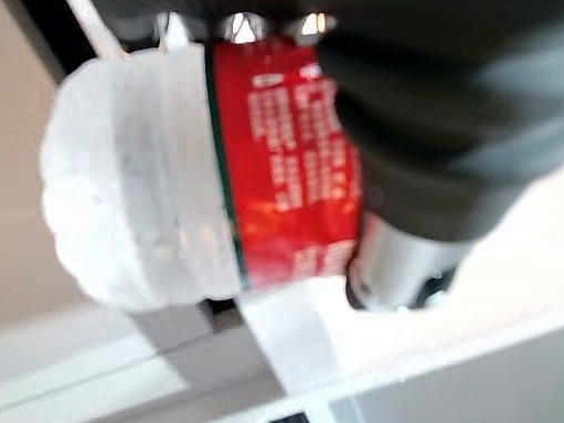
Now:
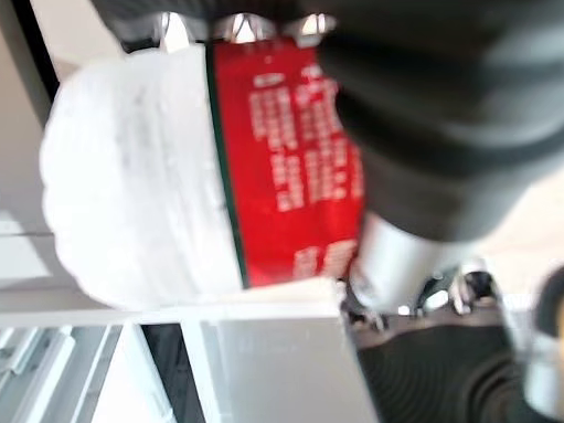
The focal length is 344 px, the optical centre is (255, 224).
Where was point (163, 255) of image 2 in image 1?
moved
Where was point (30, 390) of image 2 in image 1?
out of view
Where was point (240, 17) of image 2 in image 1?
on the gripper
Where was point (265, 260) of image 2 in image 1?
moved
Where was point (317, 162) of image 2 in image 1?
moved
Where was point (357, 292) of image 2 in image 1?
on the gripper
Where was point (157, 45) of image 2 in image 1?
on the gripper
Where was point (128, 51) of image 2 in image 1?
on the gripper
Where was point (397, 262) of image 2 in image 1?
on the gripper
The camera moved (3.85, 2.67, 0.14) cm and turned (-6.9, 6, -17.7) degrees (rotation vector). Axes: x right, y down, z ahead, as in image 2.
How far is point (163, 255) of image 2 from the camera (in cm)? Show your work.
Same point in image 1: it moved, so can't triangulate
Depth ~ 8.3 cm
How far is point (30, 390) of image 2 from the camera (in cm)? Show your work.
Same point in image 1: out of view, so can't triangulate
Depth ~ 36.0 cm
